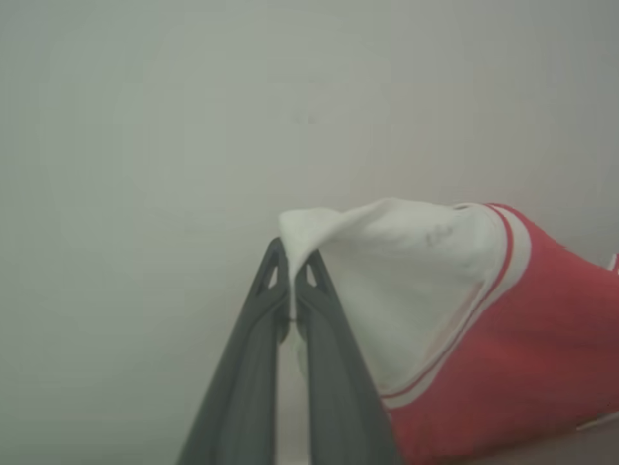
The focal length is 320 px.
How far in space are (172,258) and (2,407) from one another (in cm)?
26.3

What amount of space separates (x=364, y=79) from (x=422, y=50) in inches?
2.10

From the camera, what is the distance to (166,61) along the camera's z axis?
23.5 cm

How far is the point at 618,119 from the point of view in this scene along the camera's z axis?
0.959 ft

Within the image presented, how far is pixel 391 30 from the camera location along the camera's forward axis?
0.808 ft

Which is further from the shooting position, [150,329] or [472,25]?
[150,329]

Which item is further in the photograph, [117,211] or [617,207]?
[617,207]

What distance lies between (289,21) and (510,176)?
0.796 ft

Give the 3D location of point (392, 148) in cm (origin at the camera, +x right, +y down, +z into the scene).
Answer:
(7.4, -7.4, 27.6)

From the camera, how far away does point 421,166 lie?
0.28m

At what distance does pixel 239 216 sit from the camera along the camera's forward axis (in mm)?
280

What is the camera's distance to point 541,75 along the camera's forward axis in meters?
0.27

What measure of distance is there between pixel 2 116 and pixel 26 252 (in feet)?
0.38

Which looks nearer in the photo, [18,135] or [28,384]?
[18,135]

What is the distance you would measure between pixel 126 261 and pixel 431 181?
288 millimetres

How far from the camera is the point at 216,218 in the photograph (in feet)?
0.91

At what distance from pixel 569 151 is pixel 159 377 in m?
0.47

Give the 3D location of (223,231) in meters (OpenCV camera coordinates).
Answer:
(-0.077, -0.001, 0.283)

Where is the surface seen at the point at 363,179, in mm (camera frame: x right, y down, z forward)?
(49, -48, 282)

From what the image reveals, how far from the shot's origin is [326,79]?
9.94 inches

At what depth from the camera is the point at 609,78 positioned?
0.28 m
